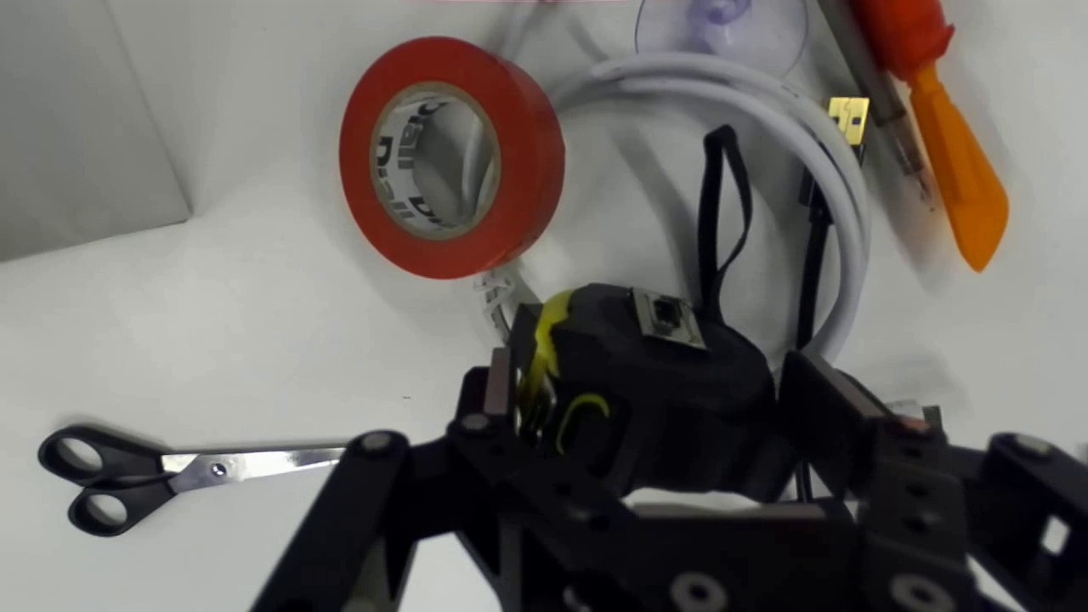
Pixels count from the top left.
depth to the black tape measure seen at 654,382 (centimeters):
14
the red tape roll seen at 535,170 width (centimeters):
7
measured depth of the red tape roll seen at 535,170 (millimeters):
154
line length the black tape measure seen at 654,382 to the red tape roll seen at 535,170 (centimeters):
6
